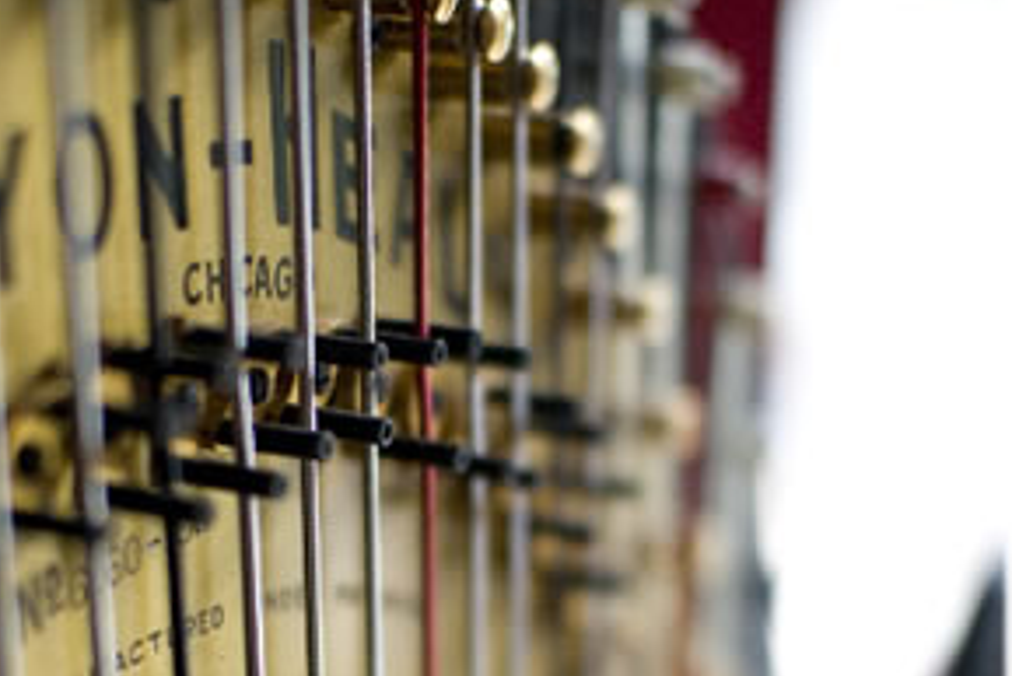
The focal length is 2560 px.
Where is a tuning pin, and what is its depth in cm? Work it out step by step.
Location: (593, 218)
Endpoints: (534, 211), (639, 222)
Apparent size = sqrt((639 - 534)**2 + (222 - 211)**2) = 106 px
Real size ~ 1.8 cm
Distance from the camera = focal length * real size / apparent size = 2560 * 1.8 / 106 = 43.5 cm
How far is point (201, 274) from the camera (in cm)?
32.7
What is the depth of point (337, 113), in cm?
34.4
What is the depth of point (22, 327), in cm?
30.8
